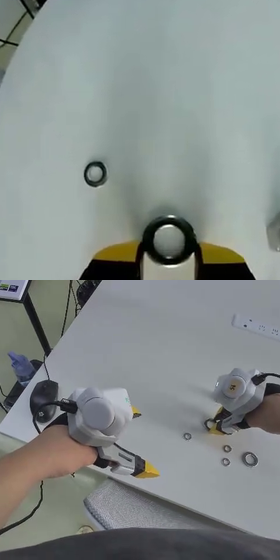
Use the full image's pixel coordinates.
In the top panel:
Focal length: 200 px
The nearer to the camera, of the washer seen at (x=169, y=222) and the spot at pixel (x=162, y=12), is the washer seen at (x=169, y=222).
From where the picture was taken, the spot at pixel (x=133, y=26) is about 18.7 cm away.
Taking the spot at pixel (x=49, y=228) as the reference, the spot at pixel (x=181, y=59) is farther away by 3.0 cm.
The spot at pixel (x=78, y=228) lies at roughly 12.9 cm from the camera.
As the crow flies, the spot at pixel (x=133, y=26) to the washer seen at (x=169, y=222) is 19.1 cm.
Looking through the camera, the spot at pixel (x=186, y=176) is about 12.9 cm away.
